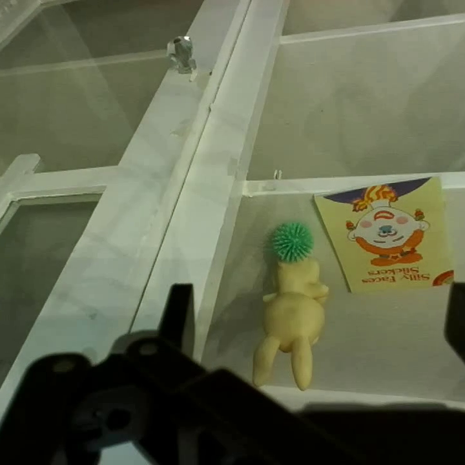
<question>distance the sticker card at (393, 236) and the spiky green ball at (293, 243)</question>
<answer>3.7 in.</answer>
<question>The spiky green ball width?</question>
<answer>1.6 in.</answer>
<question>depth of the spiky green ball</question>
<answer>17.3 in.</answer>
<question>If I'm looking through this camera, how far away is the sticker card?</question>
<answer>17.4 in.</answer>
